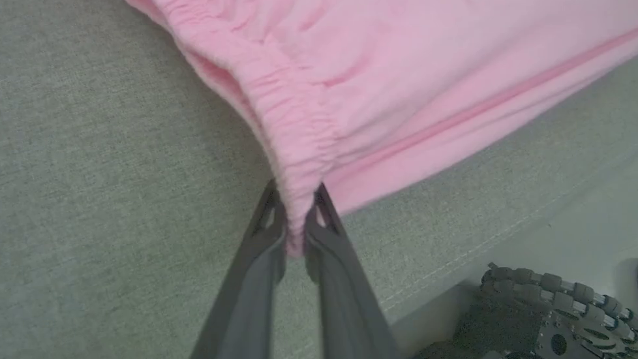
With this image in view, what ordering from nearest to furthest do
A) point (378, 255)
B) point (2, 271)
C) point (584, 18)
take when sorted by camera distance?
point (2, 271) < point (378, 255) < point (584, 18)

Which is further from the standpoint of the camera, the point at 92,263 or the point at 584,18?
the point at 584,18

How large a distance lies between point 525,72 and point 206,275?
21.8cm

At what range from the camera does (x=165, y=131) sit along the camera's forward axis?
0.475 ft

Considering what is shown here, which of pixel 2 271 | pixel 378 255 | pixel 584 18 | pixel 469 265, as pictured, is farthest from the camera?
pixel 584 18

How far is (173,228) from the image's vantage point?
0.466 feet

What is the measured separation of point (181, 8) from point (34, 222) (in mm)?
115

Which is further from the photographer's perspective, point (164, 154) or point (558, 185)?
point (558, 185)

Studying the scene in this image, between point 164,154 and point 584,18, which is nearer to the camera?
point 164,154

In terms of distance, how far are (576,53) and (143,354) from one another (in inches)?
11.94

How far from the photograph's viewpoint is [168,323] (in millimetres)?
139

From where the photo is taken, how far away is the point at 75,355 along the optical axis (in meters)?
0.125

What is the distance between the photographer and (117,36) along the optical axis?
143mm

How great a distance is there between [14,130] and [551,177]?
1.003 ft

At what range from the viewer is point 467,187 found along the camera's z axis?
20.0cm

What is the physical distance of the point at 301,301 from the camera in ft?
0.530

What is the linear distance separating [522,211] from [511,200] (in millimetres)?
11

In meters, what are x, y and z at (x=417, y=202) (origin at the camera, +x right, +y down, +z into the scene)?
(0.055, 0.013, 0.186)

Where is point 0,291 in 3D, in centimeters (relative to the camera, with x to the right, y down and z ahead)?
(-13.2, 4.8, 11.6)

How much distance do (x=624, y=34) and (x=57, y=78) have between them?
35.3 cm

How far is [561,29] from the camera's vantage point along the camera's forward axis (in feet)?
0.707

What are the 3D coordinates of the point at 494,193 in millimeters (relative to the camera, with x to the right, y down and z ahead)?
(106, 8, 206)

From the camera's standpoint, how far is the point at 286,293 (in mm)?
158
